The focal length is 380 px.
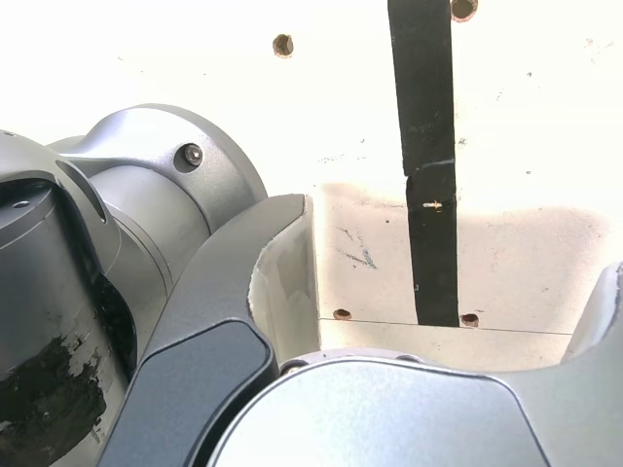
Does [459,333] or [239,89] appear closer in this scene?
[239,89]

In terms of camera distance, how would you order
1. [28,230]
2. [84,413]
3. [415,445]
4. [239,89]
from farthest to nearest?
[239,89] → [84,413] → [28,230] → [415,445]

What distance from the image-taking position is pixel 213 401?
61mm

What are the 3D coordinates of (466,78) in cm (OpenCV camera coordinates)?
(5.6, -5.5, 13.3)

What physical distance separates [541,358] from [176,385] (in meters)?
0.186

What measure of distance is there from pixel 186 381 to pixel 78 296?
0.061m

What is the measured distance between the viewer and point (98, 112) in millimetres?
185

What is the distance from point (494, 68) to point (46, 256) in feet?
0.484

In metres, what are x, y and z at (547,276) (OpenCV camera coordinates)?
(0.103, 0.018, 0.162)

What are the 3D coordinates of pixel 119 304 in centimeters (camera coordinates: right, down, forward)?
(-6.2, 2.3, 12.3)

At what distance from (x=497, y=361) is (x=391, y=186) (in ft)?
0.361

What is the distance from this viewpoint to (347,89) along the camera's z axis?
0.482 feet

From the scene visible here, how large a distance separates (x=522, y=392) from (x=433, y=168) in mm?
112

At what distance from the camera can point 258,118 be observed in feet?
0.535

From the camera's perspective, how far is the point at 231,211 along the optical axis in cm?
17.2

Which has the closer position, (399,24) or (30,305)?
(30,305)

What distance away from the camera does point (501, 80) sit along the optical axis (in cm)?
13.0

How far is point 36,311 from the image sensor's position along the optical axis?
9.3 centimetres

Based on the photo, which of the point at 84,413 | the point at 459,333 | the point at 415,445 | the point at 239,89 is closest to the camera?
the point at 415,445

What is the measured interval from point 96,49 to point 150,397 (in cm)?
16.7

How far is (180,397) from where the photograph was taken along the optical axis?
0.062 meters

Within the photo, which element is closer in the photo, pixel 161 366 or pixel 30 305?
pixel 161 366

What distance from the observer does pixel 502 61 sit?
0.418 feet
